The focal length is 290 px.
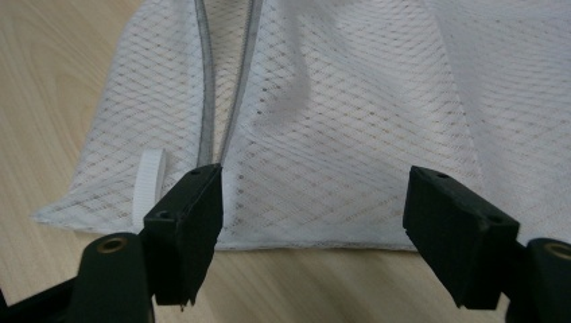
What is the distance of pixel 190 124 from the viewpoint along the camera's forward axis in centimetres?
15.9

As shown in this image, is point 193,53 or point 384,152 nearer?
point 384,152

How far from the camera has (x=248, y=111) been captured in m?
0.15

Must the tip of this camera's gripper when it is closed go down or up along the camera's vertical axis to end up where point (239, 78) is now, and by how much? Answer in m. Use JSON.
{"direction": "up", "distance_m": 0.053}

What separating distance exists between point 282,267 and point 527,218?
10.9 centimetres

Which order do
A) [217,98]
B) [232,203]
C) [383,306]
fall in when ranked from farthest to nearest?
[217,98]
[232,203]
[383,306]

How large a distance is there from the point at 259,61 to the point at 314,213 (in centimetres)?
8.6

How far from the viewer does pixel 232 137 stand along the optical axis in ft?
0.50

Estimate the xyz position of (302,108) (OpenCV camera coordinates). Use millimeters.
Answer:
(9, -28, 157)

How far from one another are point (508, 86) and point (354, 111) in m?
0.09

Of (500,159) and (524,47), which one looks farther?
(524,47)

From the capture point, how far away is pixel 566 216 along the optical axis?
127mm

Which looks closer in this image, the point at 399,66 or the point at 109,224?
the point at 109,224

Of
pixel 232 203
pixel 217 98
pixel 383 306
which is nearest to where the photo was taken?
pixel 383 306

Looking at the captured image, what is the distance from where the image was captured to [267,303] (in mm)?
116

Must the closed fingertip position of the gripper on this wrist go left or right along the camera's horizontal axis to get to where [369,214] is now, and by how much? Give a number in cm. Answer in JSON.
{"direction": "right", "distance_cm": 2.8}

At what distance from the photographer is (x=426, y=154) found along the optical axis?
14.2cm

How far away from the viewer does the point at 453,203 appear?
0.07 m

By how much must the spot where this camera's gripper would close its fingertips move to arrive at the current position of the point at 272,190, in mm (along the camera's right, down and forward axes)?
(-15, 7, 24)

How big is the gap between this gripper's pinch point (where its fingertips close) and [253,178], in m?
0.04

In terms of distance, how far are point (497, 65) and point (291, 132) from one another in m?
0.13

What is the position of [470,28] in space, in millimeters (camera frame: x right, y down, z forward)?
(115, -82, 180)

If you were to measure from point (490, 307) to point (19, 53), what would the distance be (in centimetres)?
28.3

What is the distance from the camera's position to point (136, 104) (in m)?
0.17

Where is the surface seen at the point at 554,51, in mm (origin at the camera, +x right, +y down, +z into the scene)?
(157, -64, 170)

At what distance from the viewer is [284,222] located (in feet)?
0.42

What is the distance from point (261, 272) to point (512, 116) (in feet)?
0.48
